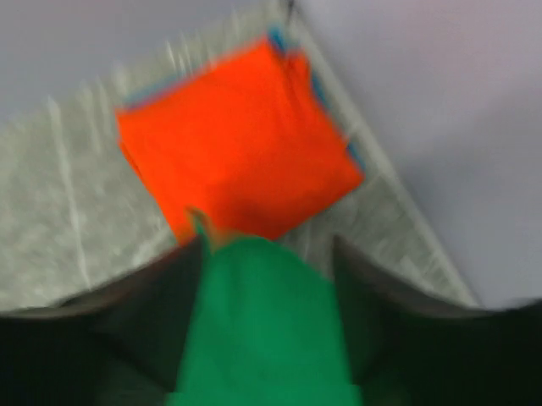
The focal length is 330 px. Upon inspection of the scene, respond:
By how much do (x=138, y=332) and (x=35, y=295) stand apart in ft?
1.368

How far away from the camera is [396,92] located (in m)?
0.376

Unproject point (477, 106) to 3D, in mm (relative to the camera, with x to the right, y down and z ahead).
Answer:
(171, -82, 283)

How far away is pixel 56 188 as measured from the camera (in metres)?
0.418

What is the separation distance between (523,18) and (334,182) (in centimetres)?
20.6

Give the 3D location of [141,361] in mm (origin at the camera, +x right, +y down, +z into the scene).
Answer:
(-32, 38, 78)

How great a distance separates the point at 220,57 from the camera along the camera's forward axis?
45.9 cm

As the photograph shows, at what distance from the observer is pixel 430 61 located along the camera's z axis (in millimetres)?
306

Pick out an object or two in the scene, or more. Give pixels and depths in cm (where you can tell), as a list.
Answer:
- teal-blue t-shirt (355, 157)
- orange-red t-shirt (237, 161): 37.3 cm

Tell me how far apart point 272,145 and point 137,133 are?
15.6cm

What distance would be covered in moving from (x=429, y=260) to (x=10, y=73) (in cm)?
53.0

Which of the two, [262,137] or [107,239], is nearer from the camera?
[262,137]

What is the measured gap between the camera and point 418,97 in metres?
0.346

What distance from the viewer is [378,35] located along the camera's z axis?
0.357 m

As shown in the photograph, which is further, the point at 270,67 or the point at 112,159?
the point at 112,159

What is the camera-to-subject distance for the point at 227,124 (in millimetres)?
376

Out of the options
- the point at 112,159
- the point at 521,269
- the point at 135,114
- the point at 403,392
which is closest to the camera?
the point at 403,392

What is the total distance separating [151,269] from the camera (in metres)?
0.101
